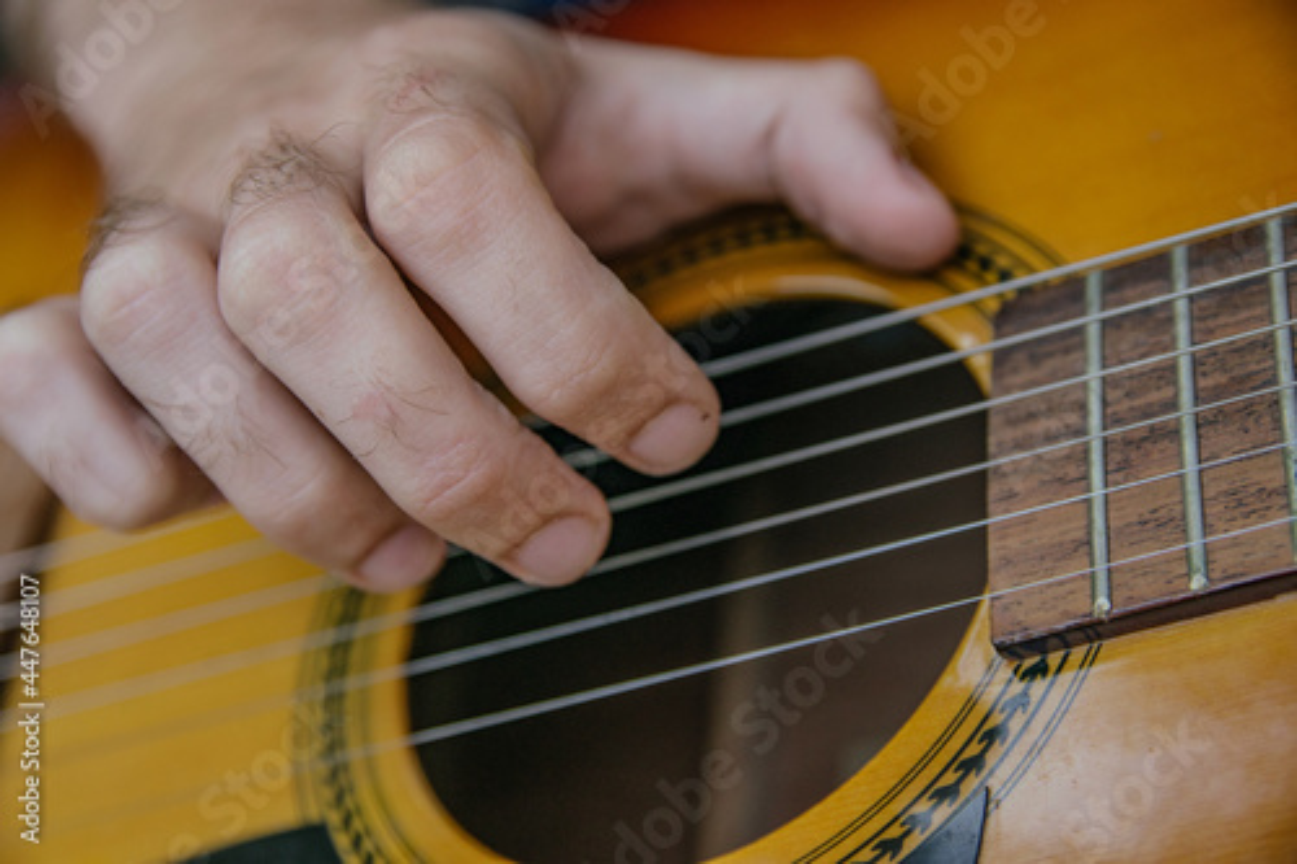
Which is farther out, the point at (x=805, y=675) or the fret wire at (x=1189, y=421)? -> The point at (x=805, y=675)
What depth does the camera see the point at (x=6, y=424) at, in metres? -> Roughly 0.283 metres
So how far is the guitar soundhole at (x=753, y=707) from the fret wire at (x=1189, y=421), in metres? -> Roughly 0.080 metres
What distance separates the guitar soundhole at (x=753, y=707) from the camera, in metres? -> Roughly 0.281 metres
need distance the point at (x=6, y=424) to the point at (x=239, y=688)
Measure in metres. -> Roughly 0.057 metres
So is the point at (x=896, y=655) further from the camera than 0.13 metres, would you say? Reply YES or NO. -> YES
